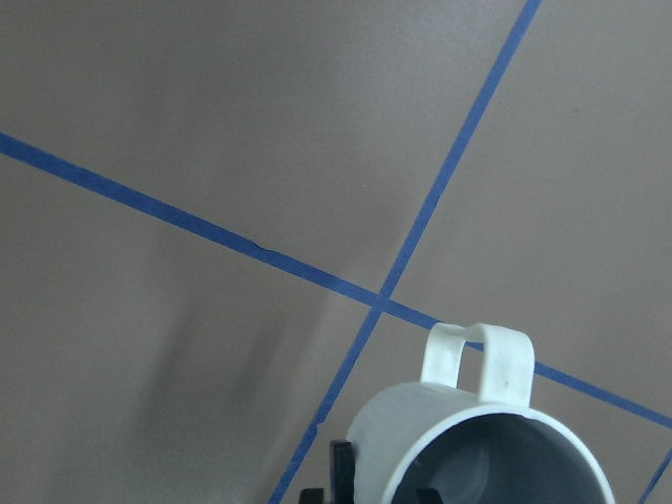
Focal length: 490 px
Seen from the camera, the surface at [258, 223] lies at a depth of 305 mm.
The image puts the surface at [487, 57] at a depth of 320 mm.
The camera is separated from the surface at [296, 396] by 346 mm.
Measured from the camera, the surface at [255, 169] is 296 mm away.
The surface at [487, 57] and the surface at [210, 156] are 191 mm apart.
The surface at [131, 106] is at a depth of 267 mm.
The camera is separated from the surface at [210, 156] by 286 mm.
